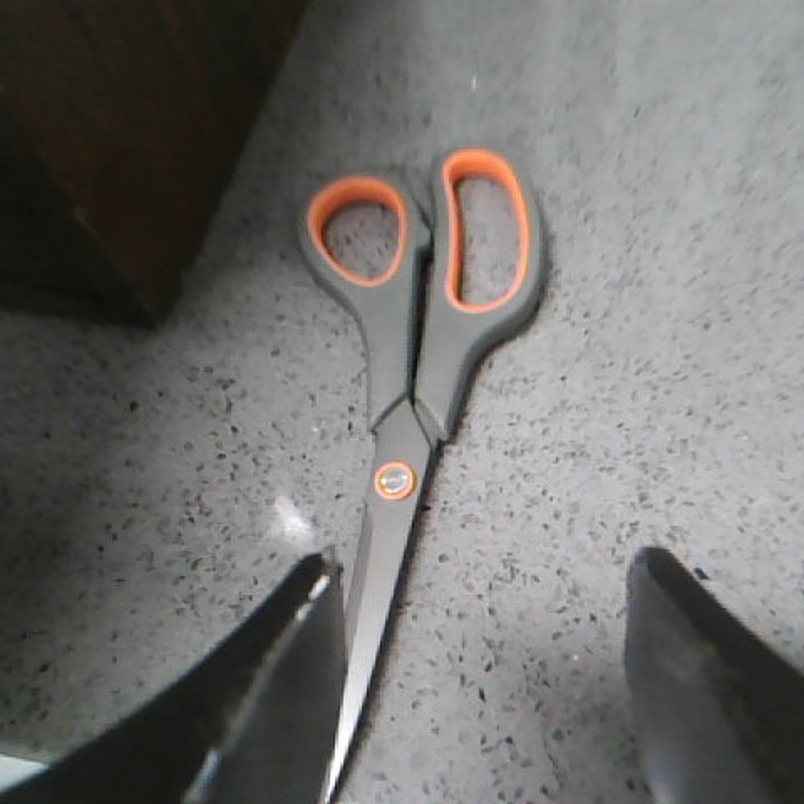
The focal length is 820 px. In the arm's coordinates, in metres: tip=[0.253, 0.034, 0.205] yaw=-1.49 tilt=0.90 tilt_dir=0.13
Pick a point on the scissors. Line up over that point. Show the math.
Scissors: pixel (424, 319)
Spot straight below the gripper: (518, 717)
Error right in the picture ~ -0.023 m
Error up in the picture ~ 0.110 m
Picture right, in the arm's axes = (cos(yaw), sin(yaw)) = (cos(-1.49), sin(-1.49)) = (0.081, -0.997)
Picture up, in the arm's axes = (-sin(yaw), cos(yaw)) = (0.997, 0.081)
Move = error right * picture right + error up * picture up = -0.023 * (0.081, -0.997) + 0.110 * (0.997, 0.081) = (0.108, 0.032) m
Target = tip + move = (0.253, 0.034) + (0.108, 0.032) = (0.361, 0.066) m
Distance to move = sqrt(0.108**2 + 0.032**2) = 0.113 m
Lined up already (within 0.02 m)? 0.113 >= 0.02, so no
